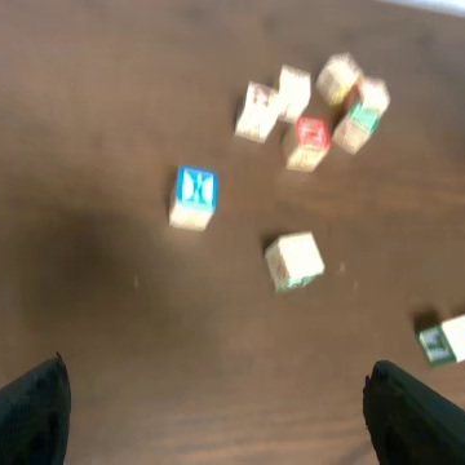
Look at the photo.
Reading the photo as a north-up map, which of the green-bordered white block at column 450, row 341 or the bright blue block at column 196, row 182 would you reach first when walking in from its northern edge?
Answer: the bright blue block
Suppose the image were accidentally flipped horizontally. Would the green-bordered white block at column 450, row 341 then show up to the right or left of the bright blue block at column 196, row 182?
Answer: left
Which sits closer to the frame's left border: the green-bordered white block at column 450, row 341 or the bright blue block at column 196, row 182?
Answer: the bright blue block
